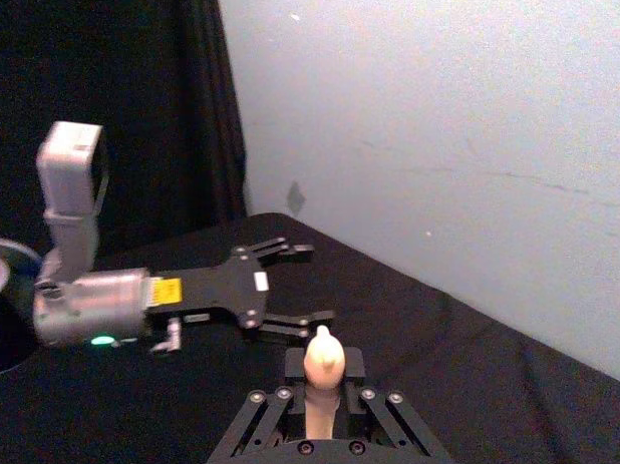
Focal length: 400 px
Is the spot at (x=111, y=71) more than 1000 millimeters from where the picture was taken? No.
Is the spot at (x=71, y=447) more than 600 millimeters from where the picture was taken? No.
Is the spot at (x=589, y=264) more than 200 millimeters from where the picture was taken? Yes.
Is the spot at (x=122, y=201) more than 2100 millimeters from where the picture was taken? No.
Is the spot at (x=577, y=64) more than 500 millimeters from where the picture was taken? No.
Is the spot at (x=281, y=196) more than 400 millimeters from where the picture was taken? Yes.
